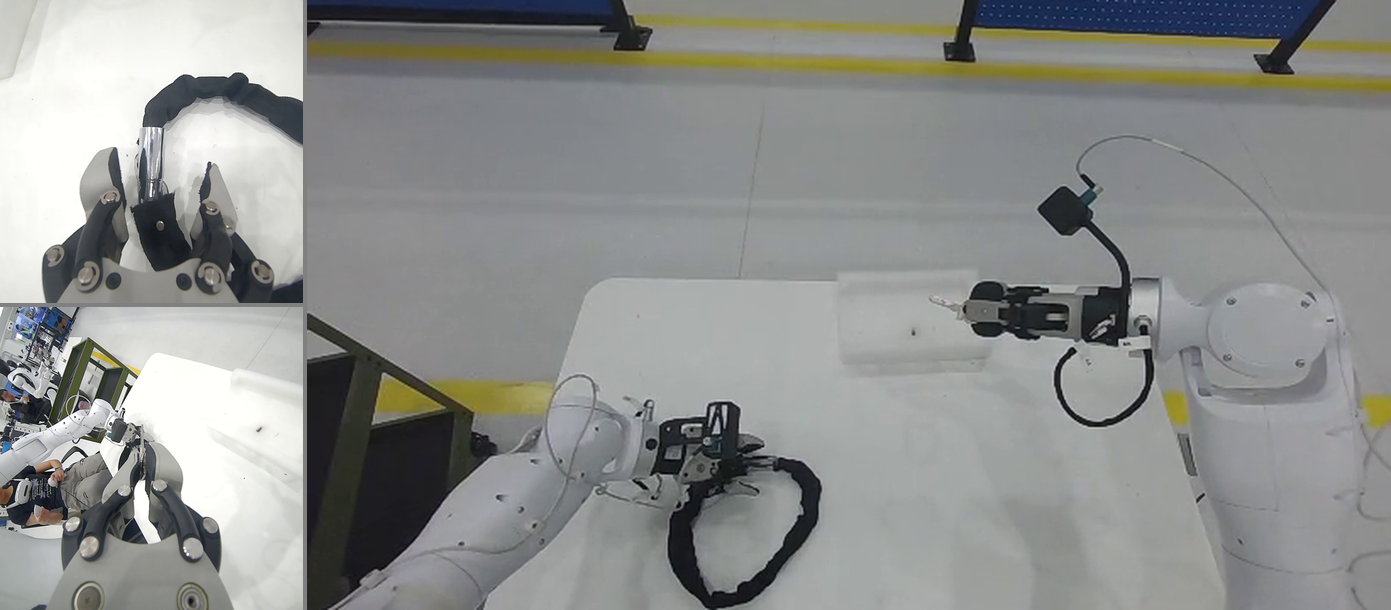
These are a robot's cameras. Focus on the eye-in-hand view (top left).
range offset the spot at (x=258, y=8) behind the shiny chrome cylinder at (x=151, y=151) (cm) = 8.8
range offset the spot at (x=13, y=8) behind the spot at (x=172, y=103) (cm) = 5.9
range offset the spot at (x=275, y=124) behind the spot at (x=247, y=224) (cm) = 2.2
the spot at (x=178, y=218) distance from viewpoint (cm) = 12.8
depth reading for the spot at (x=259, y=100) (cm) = 14.0
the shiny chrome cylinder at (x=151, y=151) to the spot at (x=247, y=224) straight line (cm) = 9.4
